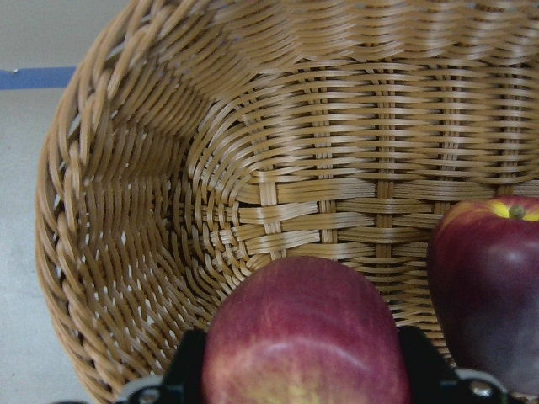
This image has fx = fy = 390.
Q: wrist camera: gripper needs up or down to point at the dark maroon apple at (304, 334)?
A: Up
